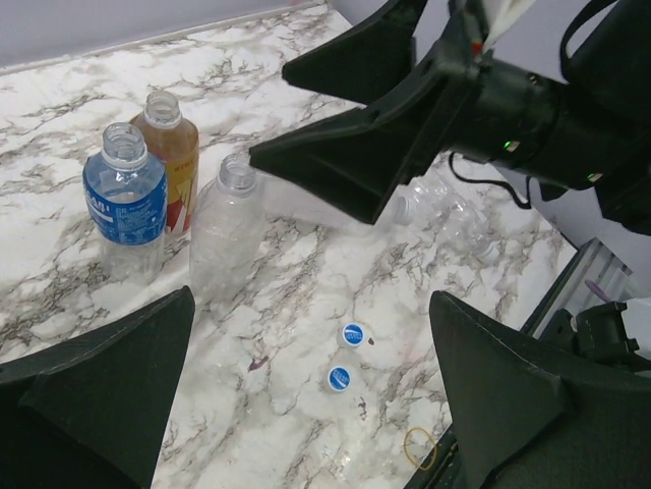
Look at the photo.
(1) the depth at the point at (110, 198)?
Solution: Somewhere near 12.1 in.
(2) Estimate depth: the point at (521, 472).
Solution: Somewhere near 3.2 in.
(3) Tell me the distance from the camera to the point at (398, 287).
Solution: The depth is 22.1 in.
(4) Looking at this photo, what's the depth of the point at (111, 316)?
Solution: 16.6 in, roughly.
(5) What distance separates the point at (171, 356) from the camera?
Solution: It's 5.0 in away.
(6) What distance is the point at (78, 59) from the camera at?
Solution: It's about 22.2 in away.
